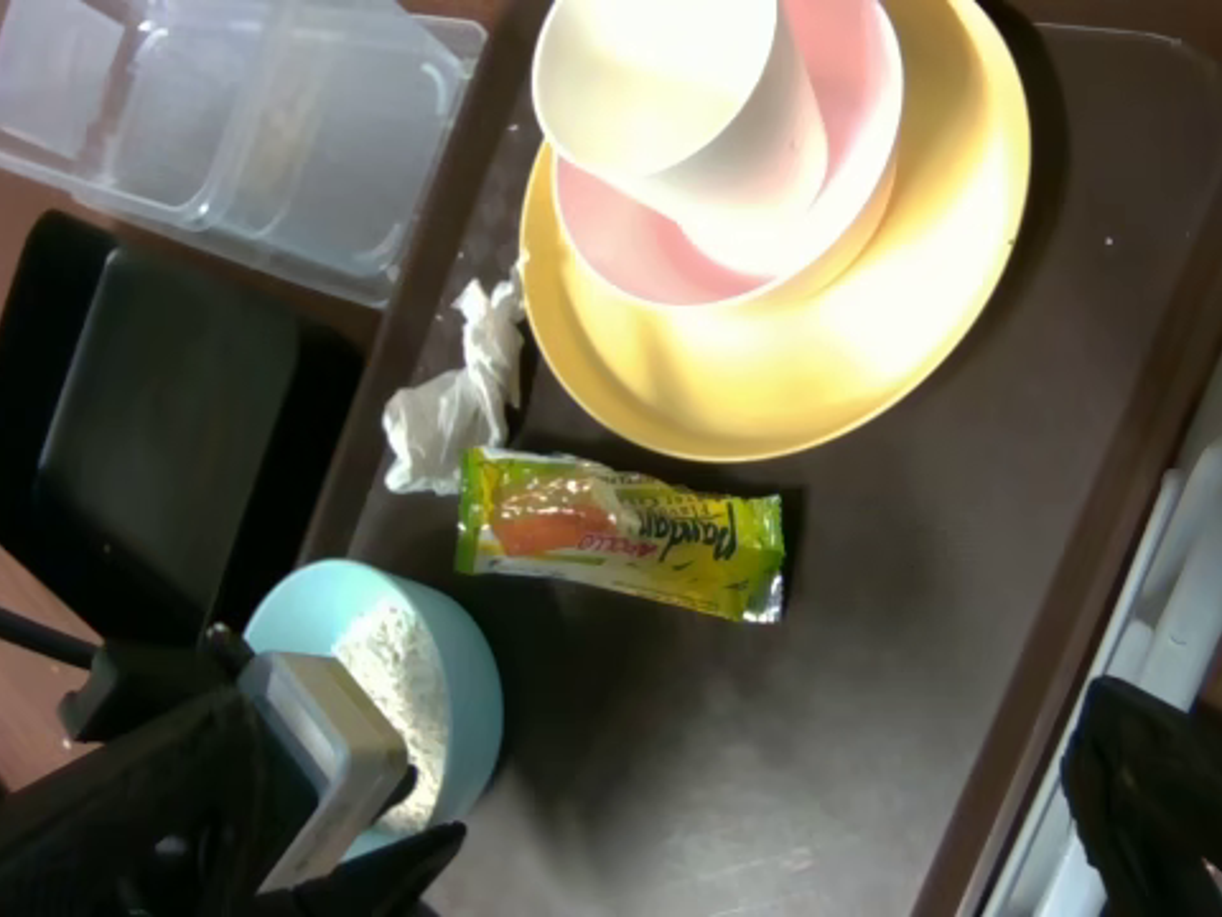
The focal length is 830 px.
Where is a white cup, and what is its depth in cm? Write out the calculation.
Position in the image: (670, 80)
Edge pixels: (538, 115), (818, 115)
Size in the image = 818 − 538 = 280 px
Physical size ≈ 7.9 cm
Depth = focal length × physical size ÷ size in the image = 830 × 7.9 ÷ 280 = 23.4 cm
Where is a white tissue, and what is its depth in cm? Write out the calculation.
Position in the image: (444, 416)
Edge pixels: (400, 490), (523, 305)
Size in the image = √((523 − 400)² + (490 − 305)²) = 222 px
Physical size ≈ 8.9 cm
Depth = focal length × physical size ÷ size in the image = 830 × 8.9 ÷ 222 = 33.3 cm
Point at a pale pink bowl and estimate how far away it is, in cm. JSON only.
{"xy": [665, 266], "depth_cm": 29.2}
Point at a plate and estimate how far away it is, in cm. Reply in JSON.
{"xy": [739, 383], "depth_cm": 29.4}
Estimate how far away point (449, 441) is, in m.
0.32
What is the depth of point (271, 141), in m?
0.31
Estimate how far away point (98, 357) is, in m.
0.50
